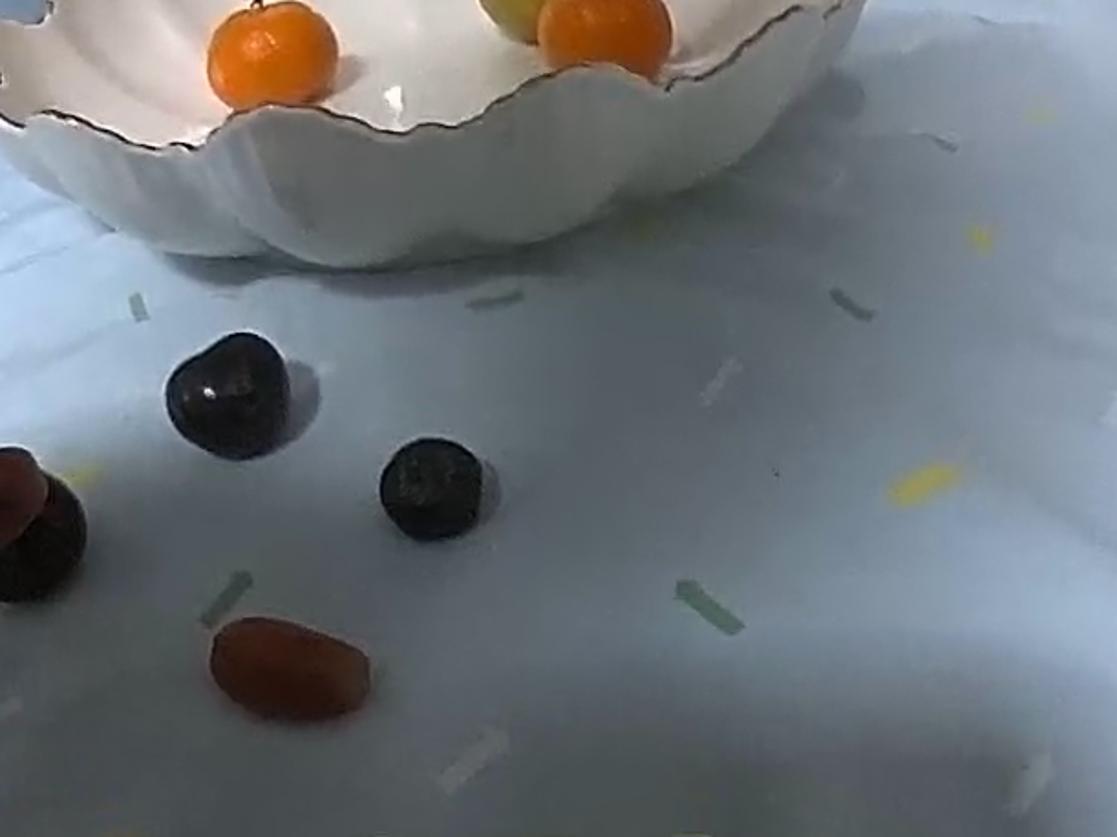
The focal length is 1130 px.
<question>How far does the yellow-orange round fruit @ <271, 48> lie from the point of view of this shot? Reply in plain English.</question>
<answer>Somewhere near 35.5 centimeters.</answer>
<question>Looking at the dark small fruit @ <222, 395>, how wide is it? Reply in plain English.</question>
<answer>The dark small fruit @ <222, 395>: about 2.8 centimeters.</answer>
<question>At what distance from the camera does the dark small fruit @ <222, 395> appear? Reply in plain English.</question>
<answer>Its depth is about 24.3 centimeters.</answer>
